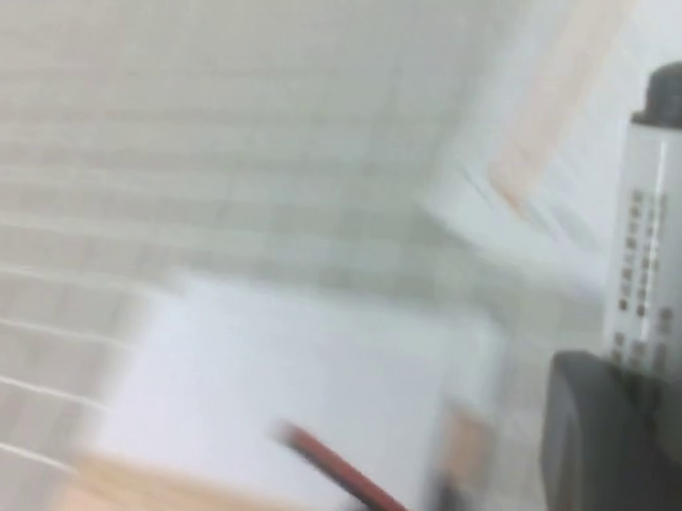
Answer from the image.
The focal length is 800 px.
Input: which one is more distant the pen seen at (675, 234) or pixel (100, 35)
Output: pixel (100, 35)
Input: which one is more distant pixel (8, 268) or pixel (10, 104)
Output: pixel (10, 104)
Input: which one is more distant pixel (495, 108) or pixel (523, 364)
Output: pixel (495, 108)
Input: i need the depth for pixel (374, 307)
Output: roughly 17.9 inches
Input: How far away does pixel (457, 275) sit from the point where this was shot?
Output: roughly 17.4 inches
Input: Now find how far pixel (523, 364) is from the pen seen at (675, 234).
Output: roughly 12.0 inches
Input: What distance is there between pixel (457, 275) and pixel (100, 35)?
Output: roughly 18.0 inches
